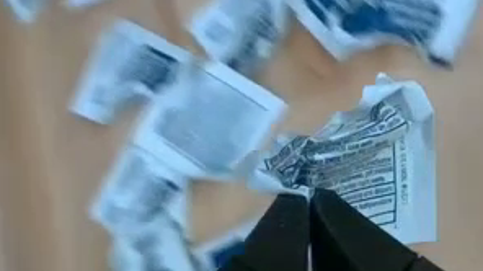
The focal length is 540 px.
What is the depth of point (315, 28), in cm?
20.9
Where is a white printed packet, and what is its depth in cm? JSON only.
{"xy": [208, 123], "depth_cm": 22.1}
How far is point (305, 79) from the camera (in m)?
0.21
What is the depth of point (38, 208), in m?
0.27
